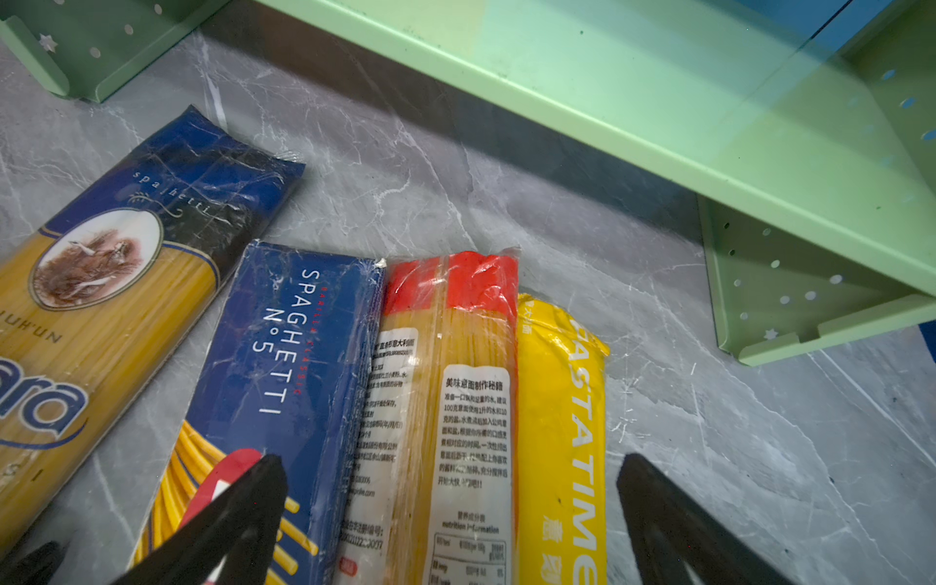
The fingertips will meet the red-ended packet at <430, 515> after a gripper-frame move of 9 mm to the left, 52 mm down and 18 mm forward.
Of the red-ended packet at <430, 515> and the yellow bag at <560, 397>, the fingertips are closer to the red-ended packet.
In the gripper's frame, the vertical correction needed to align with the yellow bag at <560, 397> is 46 mm down.
